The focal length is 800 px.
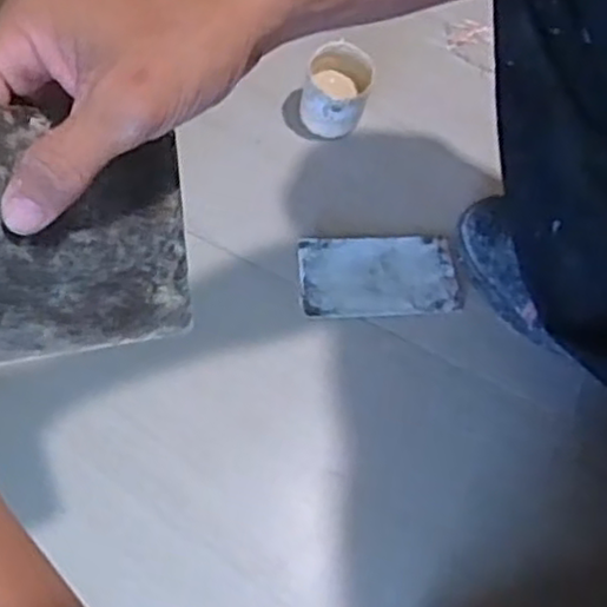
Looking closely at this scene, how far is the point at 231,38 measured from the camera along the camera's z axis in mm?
273

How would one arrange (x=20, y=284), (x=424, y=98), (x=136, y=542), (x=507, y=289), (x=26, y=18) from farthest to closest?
(x=424, y=98), (x=507, y=289), (x=136, y=542), (x=20, y=284), (x=26, y=18)

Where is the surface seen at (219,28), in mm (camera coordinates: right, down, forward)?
(-29, -95, 269)

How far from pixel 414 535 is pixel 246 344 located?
0.201 meters

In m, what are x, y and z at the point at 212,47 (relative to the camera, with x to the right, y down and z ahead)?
(-0.032, -0.089, 0.269)

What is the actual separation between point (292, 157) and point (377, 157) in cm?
8.2

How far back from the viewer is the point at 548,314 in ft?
2.084

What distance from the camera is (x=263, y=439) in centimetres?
68.5

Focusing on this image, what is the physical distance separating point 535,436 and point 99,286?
491 mm

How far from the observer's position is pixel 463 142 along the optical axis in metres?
0.825

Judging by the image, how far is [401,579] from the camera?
0.659 metres

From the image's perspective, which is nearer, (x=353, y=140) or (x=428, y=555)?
(x=428, y=555)

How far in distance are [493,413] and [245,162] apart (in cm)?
31.9

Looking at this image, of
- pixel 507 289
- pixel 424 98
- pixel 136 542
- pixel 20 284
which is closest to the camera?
pixel 20 284

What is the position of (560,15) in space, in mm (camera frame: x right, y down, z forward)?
(140, -162, 465)

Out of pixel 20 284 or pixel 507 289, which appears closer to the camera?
pixel 20 284

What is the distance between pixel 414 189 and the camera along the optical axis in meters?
0.785

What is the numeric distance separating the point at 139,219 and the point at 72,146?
7.3 cm

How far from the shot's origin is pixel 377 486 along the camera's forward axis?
68.3 cm

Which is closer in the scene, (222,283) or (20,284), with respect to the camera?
(20,284)

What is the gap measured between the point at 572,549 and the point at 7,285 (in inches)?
20.81

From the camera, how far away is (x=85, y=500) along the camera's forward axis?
64.5 cm

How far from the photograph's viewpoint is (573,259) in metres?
0.628
